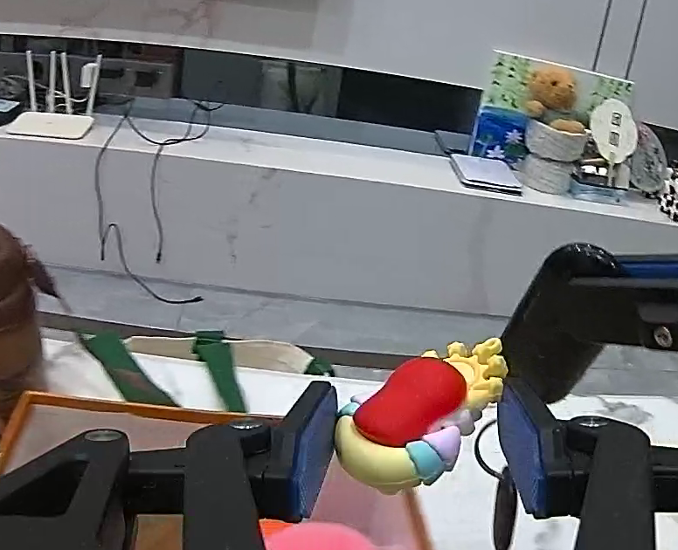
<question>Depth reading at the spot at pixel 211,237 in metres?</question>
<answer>Maybe 1.44 m.</answer>
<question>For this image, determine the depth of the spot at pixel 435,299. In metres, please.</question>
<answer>It's 1.53 m away.</answer>
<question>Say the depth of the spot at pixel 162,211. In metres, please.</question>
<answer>1.41 m.</answer>
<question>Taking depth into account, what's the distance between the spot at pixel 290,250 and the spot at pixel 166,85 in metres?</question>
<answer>Somewhere around 0.52 m.</answer>
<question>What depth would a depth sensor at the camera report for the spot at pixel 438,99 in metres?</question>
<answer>About 1.61 m from the camera.</answer>
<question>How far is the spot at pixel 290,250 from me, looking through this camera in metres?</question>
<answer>It's roughly 1.46 m from the lens.</answer>
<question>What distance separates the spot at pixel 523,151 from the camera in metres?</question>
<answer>It's about 1.58 m away.</answer>
